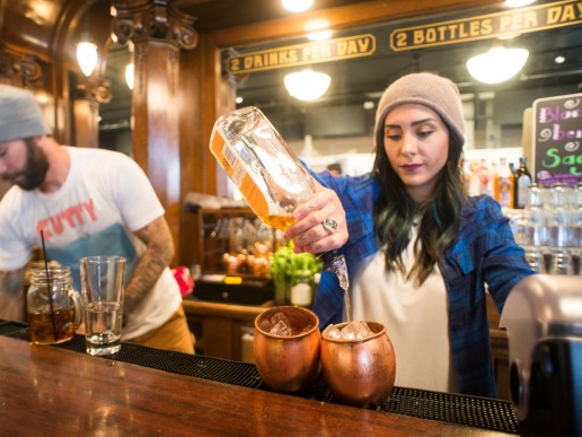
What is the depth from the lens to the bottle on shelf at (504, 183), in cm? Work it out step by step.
Opposite edges: (504, 158), (504, 207)
True span across the line of sight: about 34.4 cm
Span in pixels = 207 - 158 = 49 px
Focal length: about 440 px
Depth = focal length * true span / span in pixels = 440 * 34.4 / 49 = 308.9 cm
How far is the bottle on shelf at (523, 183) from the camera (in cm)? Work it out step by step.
Opposite edges: (522, 156), (522, 208)
True span across the line of sight: about 35.9 cm
Span in pixels = 208 - 156 = 52 px
Depth = focal length * true span / span in pixels = 440 * 35.9 / 52 = 303.8 cm
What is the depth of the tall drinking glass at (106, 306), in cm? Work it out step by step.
Opposite edges: (102, 256), (102, 356)
True span across the line of sight: about 25.2 cm
Span in pixels = 356 - 256 = 100 px
Depth = focal length * true span / span in pixels = 440 * 25.2 / 100 = 110.9 cm
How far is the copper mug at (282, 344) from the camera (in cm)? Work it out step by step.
Opposite edges: (286, 305), (286, 393)
True span across the line of sight: about 15.7 cm
Span in pixels = 393 - 305 = 88 px
Depth = focal length * true span / span in pixels = 440 * 15.7 / 88 = 78.5 cm
